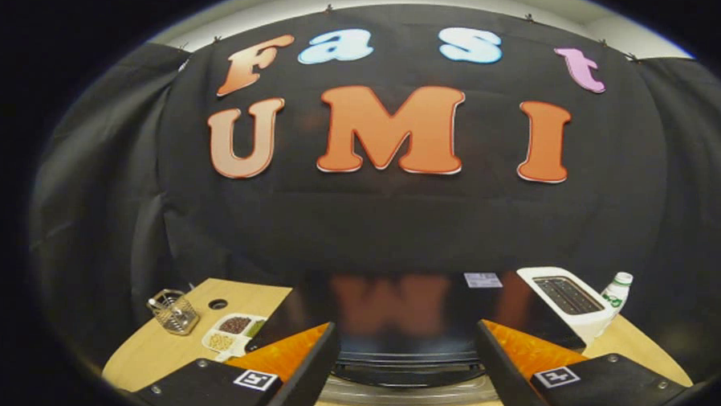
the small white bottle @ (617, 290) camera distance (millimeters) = 331
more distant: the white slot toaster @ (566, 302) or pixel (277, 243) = pixel (277, 243)
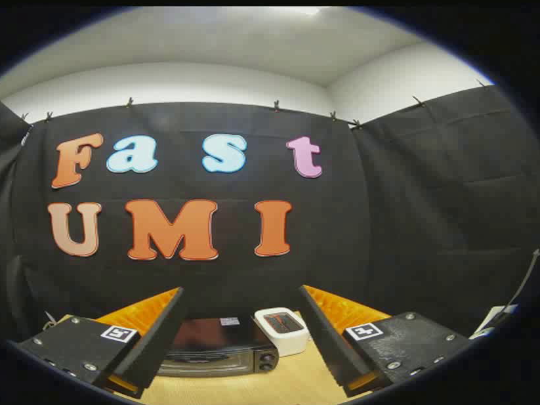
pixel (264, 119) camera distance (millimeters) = 967
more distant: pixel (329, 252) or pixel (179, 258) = pixel (329, 252)
